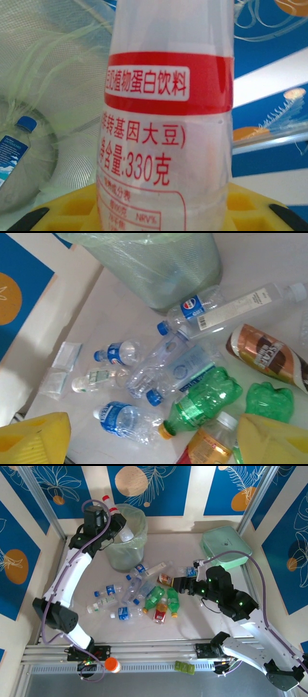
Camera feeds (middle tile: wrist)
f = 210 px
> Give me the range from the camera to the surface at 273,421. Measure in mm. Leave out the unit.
84
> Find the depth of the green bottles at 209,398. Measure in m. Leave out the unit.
0.334
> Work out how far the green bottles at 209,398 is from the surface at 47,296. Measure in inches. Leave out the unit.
26.6
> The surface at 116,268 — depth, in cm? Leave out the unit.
40.4
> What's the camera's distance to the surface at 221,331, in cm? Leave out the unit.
39.1
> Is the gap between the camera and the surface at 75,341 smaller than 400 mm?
No
